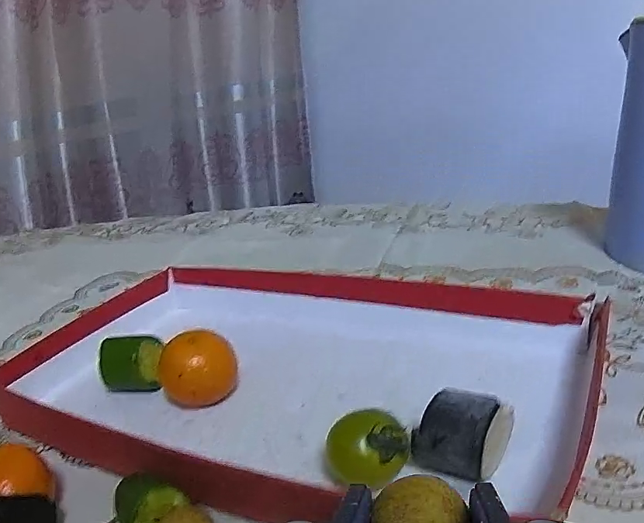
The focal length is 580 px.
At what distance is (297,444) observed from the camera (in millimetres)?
267

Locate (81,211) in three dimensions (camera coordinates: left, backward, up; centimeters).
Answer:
(50.1, -113.7, 11.9)

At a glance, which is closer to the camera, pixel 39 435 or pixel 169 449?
pixel 169 449

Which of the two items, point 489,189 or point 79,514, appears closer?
point 79,514

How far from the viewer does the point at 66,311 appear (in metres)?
0.49

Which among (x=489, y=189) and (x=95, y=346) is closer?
(x=95, y=346)

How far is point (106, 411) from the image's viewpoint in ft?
1.03

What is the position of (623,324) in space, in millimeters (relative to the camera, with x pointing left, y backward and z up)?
(-201, -350, -38)

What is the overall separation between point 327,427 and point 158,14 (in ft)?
3.60

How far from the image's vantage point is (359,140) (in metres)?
1.37

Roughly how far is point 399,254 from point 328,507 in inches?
13.75

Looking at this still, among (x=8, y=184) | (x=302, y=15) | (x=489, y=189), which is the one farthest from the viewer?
(x=302, y=15)

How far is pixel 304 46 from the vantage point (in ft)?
4.57

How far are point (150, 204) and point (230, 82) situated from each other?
36.4cm

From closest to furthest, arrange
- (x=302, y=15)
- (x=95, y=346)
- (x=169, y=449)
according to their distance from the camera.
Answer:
(x=169, y=449) < (x=95, y=346) < (x=302, y=15)

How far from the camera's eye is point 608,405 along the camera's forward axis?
26.8cm

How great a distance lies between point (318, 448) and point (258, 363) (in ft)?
0.32

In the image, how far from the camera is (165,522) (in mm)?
196

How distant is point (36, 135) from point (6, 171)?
0.09 m

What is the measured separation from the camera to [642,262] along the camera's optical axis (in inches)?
17.50

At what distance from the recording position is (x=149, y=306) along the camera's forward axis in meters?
0.43

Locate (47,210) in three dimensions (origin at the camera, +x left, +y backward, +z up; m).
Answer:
(0.546, -1.062, 0.119)

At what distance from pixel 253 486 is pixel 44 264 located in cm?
54.4
